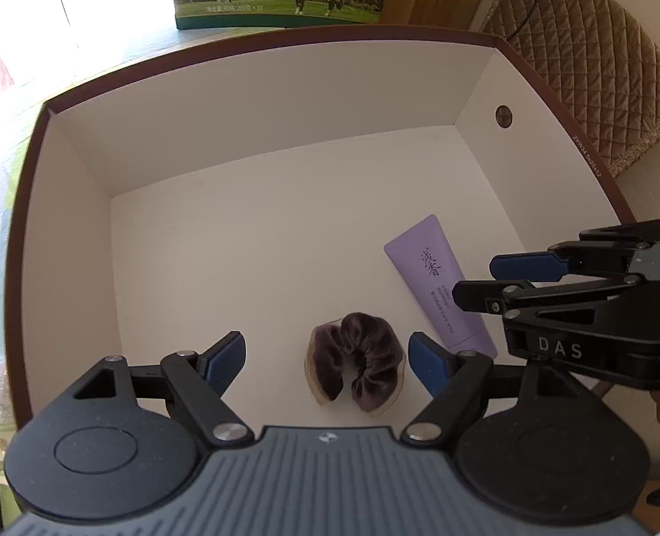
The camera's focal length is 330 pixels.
<question>Please estimate how far the lilac tube located at (438, 285) lies from the dark purple velvet scrunchie located at (356, 361). Give it in cm. Tell me briefly.</question>
<answer>approx 7.7 centimeters</answer>
<question>I want to know how far the white box located at (263, 107) is from the camera. Give it in cm. Tell me briefly.</question>
<answer>Roughly 19.7 centimeters.</answer>
<question>Can you tell me whether the dark purple velvet scrunchie located at (356, 361) or the lilac tube located at (438, 285) is closer to the camera? Answer in a sentence.</question>
<answer>The dark purple velvet scrunchie is in front.</answer>
<question>How far is the surface at (260, 1) beyond the surface at (145, 198) as seen from the camera? Give it in cm. Tell me briefly.</question>
<answer>6.1 centimeters behind.</answer>
<question>Give me the range from the camera to the surface at (77, 422). Give it in cm. Tell me briefly.</question>
<answer>Roughly 5.1 centimeters from the viewpoint.</answer>
<question>How far are the surface at (373, 118) and the white box located at (263, 107) from each other? Give it in cm. Answer in a sentence.</question>
<answer>That's roughly 9.4 centimeters.</answer>
<question>How much distance separates the camera from the surface at (164, 266)? Give it in cm. Answer in a sentence.</question>
<answer>The camera is 20.6 centimeters from the surface at (164, 266).</answer>
